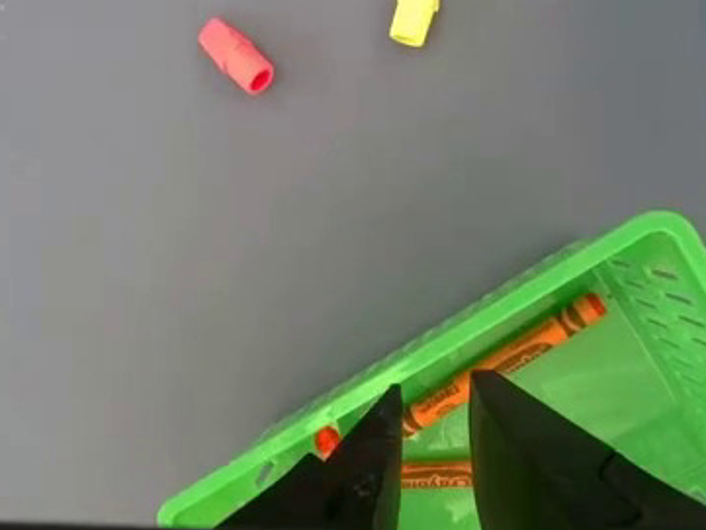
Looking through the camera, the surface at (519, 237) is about 197 millimeters away.
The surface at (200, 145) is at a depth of 201 millimeters.
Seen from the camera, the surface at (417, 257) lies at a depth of 201 millimeters.
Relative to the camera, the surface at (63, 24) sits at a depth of 198 millimeters.
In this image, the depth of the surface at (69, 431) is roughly 229 millimeters.
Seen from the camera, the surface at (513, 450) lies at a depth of 77 millimeters.
